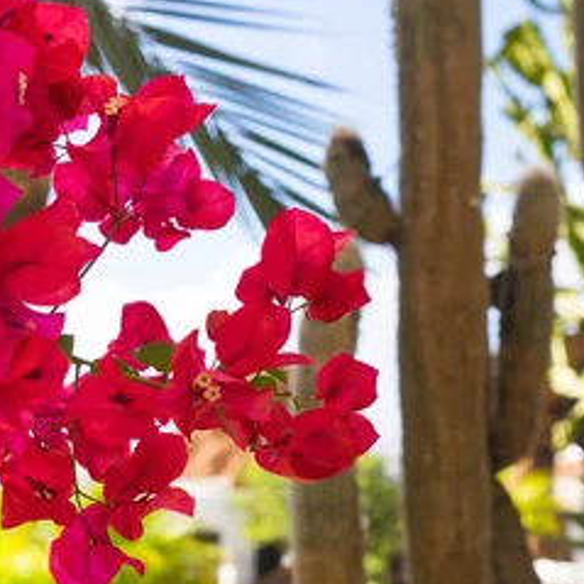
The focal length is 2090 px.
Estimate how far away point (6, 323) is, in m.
0.837
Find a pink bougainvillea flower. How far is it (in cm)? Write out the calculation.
Pixel: (304, 267)
Opposite edges: (262, 245), (367, 301)
Apparent size = sqrt((367 - 262)^2 + (301 - 245)^2) = 119 px
True size: about 4.9 cm
Distance from the camera = focal length * true size / apparent size = 2090 * 4.9 / 119 = 86.1 cm
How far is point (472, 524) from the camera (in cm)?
126.9
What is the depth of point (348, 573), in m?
1.289
